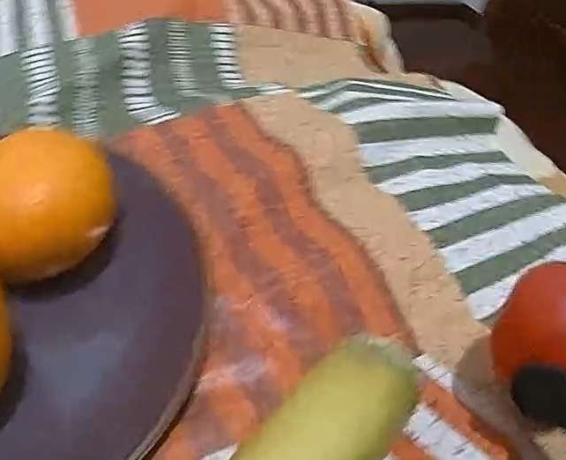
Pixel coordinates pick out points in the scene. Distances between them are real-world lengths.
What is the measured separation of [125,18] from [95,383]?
272 millimetres

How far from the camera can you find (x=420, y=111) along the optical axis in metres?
0.303

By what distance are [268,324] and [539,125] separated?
1698 millimetres

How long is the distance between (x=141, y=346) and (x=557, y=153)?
164.6 centimetres

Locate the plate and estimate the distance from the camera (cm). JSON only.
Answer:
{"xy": [97, 353], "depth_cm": 18.5}

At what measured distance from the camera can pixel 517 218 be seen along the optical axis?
0.903ft

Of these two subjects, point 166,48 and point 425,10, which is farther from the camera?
point 425,10

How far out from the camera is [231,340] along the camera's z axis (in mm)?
192

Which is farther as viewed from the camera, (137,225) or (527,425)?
(137,225)

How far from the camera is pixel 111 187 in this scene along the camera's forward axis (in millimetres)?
204

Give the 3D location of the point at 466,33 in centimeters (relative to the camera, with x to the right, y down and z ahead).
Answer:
(72.0, -81.6, 198.5)

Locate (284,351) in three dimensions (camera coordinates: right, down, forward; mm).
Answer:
(1, 43, 192)

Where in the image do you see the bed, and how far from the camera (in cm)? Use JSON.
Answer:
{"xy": [326, 212], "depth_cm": 24.2}

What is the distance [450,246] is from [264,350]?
4.26 inches

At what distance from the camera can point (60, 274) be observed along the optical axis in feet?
0.682

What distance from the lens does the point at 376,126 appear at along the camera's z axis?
0.284 m

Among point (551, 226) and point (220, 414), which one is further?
point (551, 226)

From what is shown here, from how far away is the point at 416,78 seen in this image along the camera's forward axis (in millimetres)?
370

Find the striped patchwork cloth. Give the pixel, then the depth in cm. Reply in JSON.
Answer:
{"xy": [273, 212], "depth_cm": 23.6}

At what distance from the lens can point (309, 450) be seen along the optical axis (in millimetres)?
137
